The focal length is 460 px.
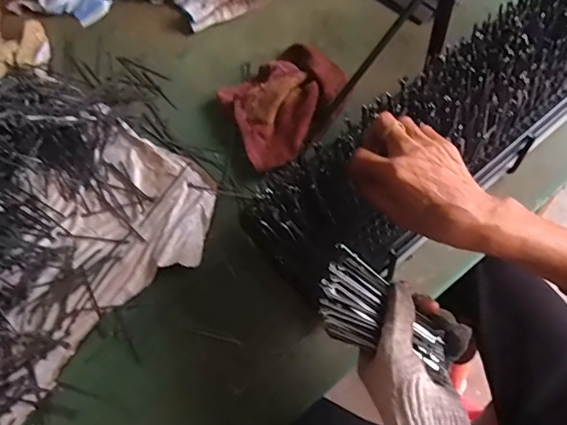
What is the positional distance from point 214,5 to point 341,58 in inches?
9.82

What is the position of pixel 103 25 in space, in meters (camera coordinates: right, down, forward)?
(-0.317, -0.330, 0.831)

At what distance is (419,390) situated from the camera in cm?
33.2

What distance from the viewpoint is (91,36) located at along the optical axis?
820 mm

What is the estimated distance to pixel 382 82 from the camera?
661mm

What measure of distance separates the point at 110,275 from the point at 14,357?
13.7 cm

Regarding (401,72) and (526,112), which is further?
(401,72)

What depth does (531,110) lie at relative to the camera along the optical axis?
0.507 meters

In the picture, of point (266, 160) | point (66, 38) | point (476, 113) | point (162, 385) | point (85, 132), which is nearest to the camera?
point (476, 113)

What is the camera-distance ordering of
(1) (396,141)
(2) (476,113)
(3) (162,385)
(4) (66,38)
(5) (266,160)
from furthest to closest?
(4) (66,38) → (5) (266,160) → (3) (162,385) → (2) (476,113) → (1) (396,141)

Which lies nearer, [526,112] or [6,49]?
[526,112]

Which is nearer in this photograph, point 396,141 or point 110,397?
point 396,141

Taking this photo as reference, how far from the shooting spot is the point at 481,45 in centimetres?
50.6

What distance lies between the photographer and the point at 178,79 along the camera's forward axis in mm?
743

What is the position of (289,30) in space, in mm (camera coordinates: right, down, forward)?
(11, -296, 749)

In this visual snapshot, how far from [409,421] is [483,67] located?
37.3 cm

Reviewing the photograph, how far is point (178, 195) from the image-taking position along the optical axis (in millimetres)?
624

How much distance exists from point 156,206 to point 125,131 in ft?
0.472

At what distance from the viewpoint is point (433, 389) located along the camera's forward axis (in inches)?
13.25

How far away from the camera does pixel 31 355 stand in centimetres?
55.4

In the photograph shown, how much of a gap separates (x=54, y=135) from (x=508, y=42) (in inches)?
23.74

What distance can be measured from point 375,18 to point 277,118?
0.266 metres

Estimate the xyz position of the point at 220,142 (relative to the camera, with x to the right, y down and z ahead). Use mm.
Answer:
(-89, -100, 665)
